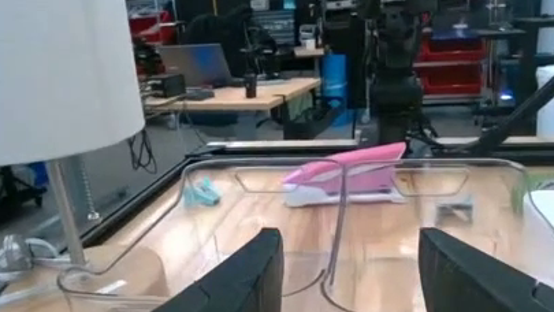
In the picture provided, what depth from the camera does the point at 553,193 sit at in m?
0.402

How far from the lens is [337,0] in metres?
0.611

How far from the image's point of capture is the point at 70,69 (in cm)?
33.4

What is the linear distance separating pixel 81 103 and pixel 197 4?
4.403 m

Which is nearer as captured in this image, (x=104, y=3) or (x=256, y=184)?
(x=104, y=3)

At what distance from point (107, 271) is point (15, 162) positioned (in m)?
0.150

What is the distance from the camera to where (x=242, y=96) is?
8.341 ft

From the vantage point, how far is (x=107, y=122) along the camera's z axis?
35.5 cm

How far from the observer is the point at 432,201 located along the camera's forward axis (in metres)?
0.590

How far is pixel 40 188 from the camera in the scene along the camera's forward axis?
347.7 centimetres

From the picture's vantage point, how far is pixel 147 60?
3075 millimetres

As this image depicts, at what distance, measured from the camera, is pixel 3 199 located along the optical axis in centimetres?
319.5

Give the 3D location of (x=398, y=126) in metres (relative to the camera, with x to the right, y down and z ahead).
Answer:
(0.200, -0.048, 0.714)

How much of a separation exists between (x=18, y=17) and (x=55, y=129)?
0.256 ft

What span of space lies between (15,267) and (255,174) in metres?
0.399

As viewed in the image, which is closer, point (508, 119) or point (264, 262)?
point (264, 262)

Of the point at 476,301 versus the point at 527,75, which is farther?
the point at 527,75

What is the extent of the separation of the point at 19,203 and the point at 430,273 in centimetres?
373.9

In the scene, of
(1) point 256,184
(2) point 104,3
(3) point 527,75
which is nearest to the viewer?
(2) point 104,3

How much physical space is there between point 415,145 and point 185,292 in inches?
29.48

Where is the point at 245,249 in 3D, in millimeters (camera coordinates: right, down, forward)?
(-6, 19, 92)

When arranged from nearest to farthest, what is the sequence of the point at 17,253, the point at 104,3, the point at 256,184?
the point at 104,3 < the point at 17,253 < the point at 256,184

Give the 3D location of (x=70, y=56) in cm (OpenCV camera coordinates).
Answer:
(-14.7, -7.1, 33.2)
